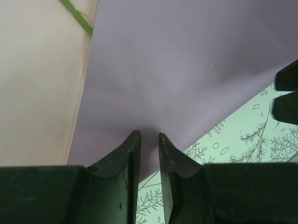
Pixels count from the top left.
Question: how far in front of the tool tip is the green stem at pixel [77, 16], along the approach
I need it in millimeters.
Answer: 60 millimeters

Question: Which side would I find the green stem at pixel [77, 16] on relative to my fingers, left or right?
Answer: left

